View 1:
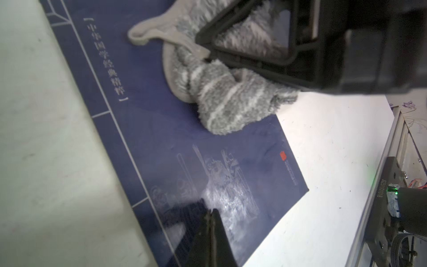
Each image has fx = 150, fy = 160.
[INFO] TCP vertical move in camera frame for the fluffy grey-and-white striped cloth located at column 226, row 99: up
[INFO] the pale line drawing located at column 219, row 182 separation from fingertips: 0.023 m
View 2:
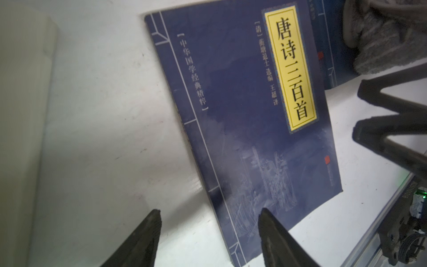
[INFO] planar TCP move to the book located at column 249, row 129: right by 0.032 m, up by 0.033 m
